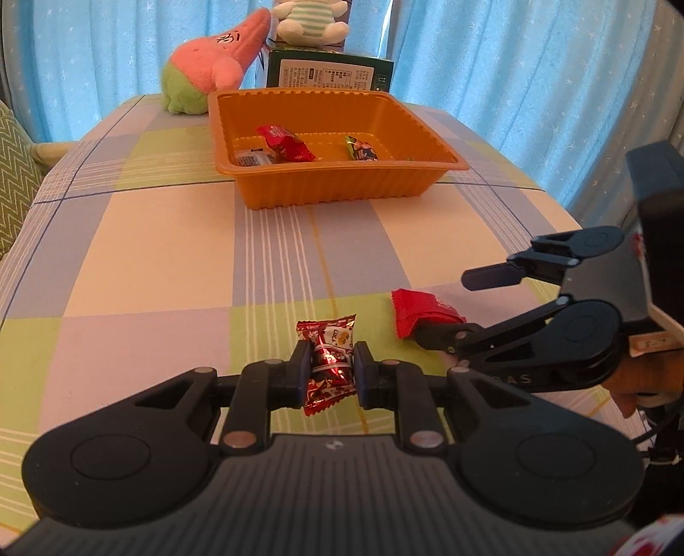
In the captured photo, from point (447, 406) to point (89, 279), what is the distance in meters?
0.272

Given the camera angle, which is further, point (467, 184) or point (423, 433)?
point (467, 184)

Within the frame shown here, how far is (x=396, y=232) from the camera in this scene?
1.028 ft

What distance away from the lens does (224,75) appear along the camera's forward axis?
0.405 metres

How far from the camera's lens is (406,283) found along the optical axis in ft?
0.874

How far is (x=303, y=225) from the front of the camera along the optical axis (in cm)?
29.7

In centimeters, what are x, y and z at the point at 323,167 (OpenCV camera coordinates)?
(-0.9, -8.7, 26.1)

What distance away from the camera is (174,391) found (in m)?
0.079

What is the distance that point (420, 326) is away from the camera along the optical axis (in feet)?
0.695

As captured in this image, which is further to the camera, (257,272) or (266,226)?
(266,226)

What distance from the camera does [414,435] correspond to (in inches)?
2.39

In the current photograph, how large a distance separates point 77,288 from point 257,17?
526mm

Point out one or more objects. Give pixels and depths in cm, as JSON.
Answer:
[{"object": "green box", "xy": [326, 74], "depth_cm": 42.4}, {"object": "orange tray", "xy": [337, 188], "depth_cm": 30.7}, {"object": "striped bunny plush", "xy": [309, 21], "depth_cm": 37.4}, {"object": "small dark-red candy", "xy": [328, 364], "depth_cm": 14.3}, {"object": "red wrapper", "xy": [284, 143], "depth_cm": 33.4}, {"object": "red snack packet", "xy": [421, 311], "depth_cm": 21.6}]

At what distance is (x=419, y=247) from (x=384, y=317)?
9.8 cm

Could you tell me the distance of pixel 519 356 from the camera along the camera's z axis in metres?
0.133

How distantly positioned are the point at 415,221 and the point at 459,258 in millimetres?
64

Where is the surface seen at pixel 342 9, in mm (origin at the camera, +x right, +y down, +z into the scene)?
(13, -420, 386)

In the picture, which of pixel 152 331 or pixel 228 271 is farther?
pixel 228 271
